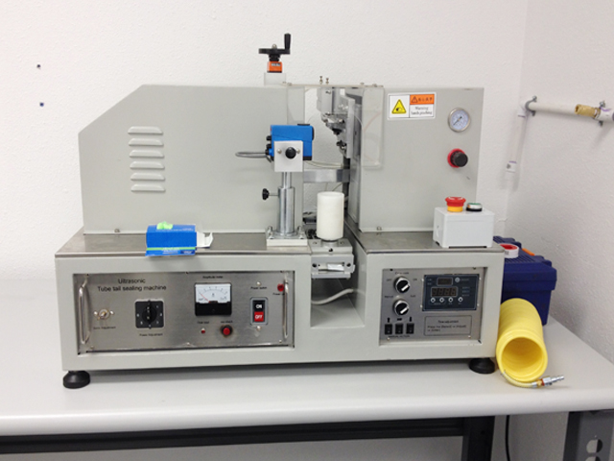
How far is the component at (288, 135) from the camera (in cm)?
111.5
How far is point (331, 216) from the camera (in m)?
1.125
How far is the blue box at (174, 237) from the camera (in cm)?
111.0
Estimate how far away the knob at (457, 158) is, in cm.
120.1
